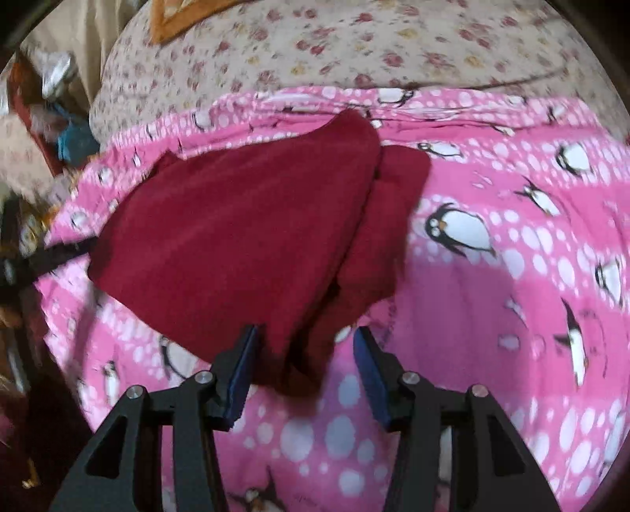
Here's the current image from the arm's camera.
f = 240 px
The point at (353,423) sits 100mm from the camera.
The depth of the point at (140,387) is 64mm.
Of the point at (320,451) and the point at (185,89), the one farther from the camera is the point at (185,89).
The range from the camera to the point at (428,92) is 213mm.
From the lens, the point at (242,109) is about 319mm away.
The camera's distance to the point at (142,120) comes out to 436mm.
